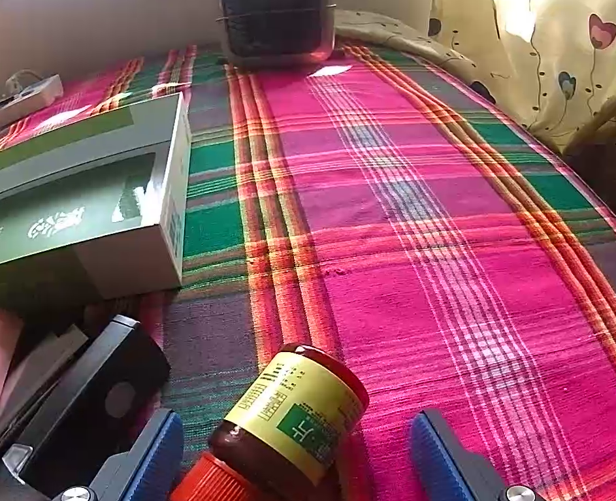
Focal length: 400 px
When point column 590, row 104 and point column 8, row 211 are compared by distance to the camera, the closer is point column 8, row 211.
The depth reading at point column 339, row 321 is 150 millimeters.
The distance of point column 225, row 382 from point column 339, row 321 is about 48 millimeters.
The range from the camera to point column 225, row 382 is 133 millimeters.
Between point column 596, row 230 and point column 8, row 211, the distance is 378 millimeters.
